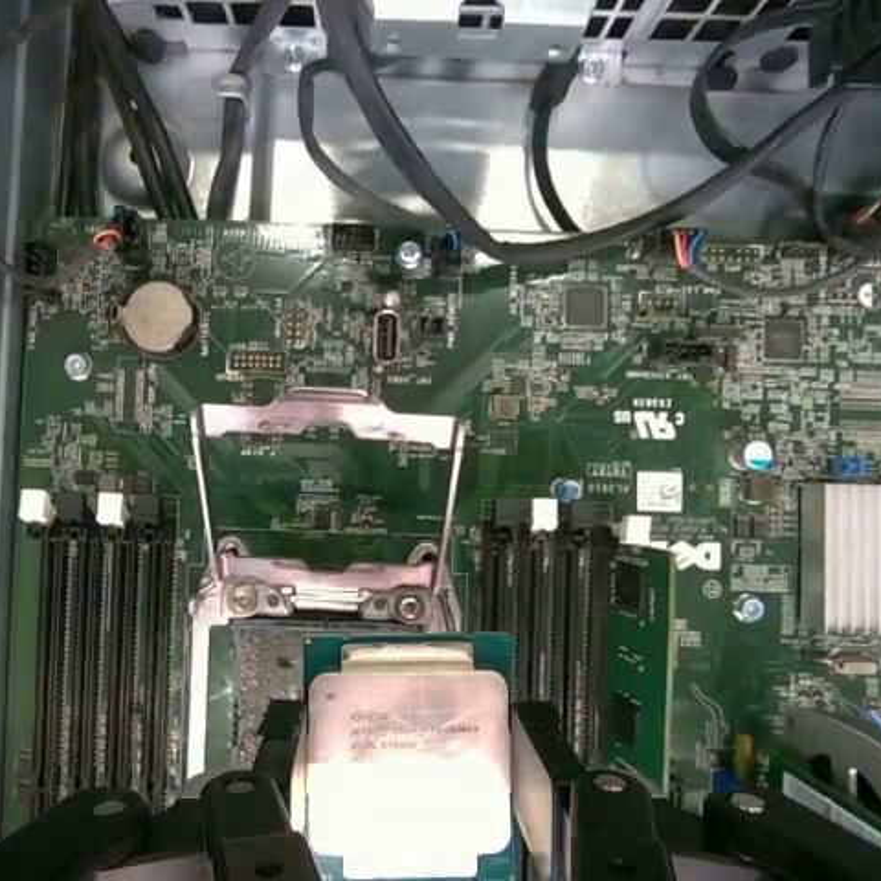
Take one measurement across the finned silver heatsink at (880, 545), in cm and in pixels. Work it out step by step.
True span ≈ 4.1 cm
Opposite edges: (880, 485), (880, 634)
Apparent span = 634 - 485 = 149 px
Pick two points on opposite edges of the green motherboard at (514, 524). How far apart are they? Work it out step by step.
True span ≈ 21.8 cm
Opposite edges: (19, 524), (801, 524)
Apparent span = 801 - 19 = 782 px
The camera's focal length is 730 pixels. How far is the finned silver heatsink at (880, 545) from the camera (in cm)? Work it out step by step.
Depth = focal length * true span / apparent span = 730 * 4.1 / 149 = 20.1 cm
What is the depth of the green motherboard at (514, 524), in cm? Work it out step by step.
Depth = focal length * true span / apparent span = 730 * 21.8 / 782 = 20.4 cm
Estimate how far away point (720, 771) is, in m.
0.204
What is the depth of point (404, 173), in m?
0.167
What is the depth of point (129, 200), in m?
0.228
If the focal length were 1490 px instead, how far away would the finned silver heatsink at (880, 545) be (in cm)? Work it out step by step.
Depth = focal length * true span / apparent span = 1490 * 4.1 / 149 = 41.0 cm
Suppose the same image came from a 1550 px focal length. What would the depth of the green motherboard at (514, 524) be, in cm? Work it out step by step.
Depth = focal length * true span / apparent span = 1550 * 21.8 / 782 = 43.2 cm
